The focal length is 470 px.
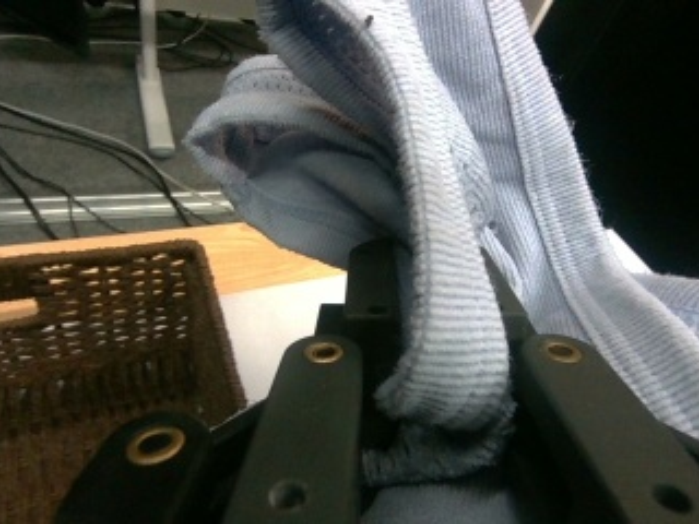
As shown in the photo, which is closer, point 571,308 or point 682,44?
point 571,308

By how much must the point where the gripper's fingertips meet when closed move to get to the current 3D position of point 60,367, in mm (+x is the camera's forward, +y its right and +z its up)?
(199, -202, -62)

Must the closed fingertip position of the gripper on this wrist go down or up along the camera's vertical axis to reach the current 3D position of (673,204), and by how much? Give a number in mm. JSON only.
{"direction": "up", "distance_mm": 151}

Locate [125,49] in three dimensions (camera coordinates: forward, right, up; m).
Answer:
(1.689, -0.787, 0.751)

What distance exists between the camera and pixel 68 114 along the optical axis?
140.7 centimetres

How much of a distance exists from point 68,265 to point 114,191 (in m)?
1.138

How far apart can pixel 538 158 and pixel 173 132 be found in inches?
60.02

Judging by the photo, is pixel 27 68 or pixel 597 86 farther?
pixel 27 68

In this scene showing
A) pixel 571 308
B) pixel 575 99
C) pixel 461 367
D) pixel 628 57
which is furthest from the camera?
pixel 575 99

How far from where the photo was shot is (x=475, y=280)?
75 mm

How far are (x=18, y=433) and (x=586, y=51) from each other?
5.002ft

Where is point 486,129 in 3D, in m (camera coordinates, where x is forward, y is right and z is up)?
(0.127, 0.037, 0.036)

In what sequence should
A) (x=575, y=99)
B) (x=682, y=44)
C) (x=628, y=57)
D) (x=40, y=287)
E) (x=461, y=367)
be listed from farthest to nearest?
(x=575, y=99)
(x=628, y=57)
(x=682, y=44)
(x=40, y=287)
(x=461, y=367)

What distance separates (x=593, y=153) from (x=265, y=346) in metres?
1.329

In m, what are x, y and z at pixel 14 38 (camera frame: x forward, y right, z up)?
(1.561, -1.082, 0.724)

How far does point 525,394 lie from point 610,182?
1468 mm

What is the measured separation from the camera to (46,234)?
1138mm

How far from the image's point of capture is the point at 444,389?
0.070m

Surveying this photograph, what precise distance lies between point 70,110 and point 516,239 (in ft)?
5.314

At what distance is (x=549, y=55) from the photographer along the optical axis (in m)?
1.395

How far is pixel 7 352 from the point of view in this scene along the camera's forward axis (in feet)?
0.931

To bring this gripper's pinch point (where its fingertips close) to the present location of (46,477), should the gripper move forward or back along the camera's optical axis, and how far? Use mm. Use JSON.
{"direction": "forward", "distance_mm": 170}

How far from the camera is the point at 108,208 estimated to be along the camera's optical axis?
1229mm

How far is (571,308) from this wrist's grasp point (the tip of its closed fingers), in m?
0.039

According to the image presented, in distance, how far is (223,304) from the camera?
0.397 metres

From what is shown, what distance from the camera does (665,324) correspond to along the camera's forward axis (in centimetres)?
9.6

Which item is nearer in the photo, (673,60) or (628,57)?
(673,60)
